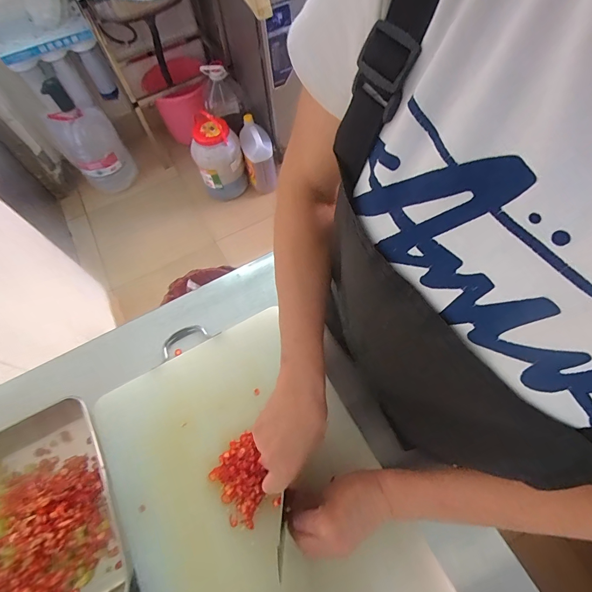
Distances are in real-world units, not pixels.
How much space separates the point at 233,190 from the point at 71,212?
0.804 m

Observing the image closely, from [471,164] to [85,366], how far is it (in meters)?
0.615

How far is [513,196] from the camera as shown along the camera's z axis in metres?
0.139

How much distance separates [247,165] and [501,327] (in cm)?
156.2

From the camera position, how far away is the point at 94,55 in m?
1.450

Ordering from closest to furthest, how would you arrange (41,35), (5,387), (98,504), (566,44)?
(566,44) < (98,504) < (5,387) < (41,35)

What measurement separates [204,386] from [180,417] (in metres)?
0.051

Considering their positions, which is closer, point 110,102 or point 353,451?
point 353,451

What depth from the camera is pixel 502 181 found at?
0.140m

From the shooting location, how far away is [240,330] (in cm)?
54.2

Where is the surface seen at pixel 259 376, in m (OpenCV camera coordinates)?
(-0.056, 0.122, 0.525)

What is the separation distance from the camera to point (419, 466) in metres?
0.509

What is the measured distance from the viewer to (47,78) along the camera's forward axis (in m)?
1.357

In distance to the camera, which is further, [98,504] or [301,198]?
[98,504]

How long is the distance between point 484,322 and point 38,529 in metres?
0.547

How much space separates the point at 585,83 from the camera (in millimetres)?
114

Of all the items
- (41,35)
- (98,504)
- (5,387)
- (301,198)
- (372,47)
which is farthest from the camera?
(41,35)

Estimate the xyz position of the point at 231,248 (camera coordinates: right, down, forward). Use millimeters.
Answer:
(-294, -217, 1575)

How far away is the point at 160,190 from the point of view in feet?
5.805

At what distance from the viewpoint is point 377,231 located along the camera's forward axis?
0.186 m

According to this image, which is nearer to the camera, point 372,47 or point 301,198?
point 372,47

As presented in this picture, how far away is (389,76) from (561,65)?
6.8cm

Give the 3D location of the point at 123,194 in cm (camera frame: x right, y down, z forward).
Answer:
(-87.4, -51.6, 175.5)
